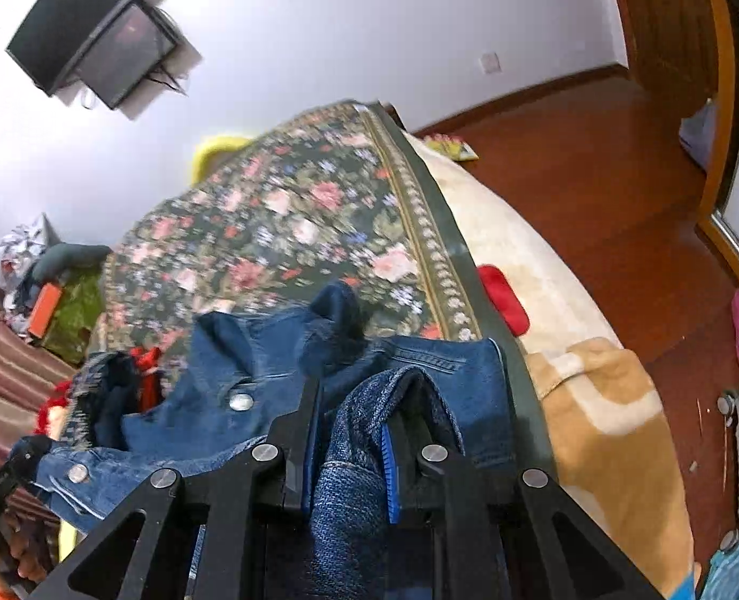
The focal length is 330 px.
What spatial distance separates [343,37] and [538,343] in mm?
1280

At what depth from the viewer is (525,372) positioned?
0.732 feet

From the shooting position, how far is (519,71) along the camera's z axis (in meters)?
1.155

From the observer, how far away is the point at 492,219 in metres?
0.392

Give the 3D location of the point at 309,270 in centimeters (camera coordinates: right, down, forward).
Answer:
(-7.7, -3.9, 41.9)

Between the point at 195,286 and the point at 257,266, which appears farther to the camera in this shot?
the point at 195,286

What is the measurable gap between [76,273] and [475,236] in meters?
1.906

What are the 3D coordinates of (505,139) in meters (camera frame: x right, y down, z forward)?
(0.568, -0.660, 1.161)

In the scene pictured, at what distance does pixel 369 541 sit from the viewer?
0.207 feet

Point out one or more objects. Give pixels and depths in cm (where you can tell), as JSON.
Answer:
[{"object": "black flat screen", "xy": [78, 18]}, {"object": "brown wooden floor", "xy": [594, 169], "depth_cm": 90.1}]

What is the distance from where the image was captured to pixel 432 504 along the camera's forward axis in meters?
0.061

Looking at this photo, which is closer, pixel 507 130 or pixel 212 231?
pixel 212 231

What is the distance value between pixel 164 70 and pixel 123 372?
120.1cm

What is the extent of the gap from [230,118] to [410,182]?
43.01 inches

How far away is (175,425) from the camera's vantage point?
12.11 inches

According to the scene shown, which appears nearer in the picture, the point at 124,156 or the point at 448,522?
the point at 448,522

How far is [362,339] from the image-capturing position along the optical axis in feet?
0.971

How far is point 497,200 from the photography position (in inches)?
16.83
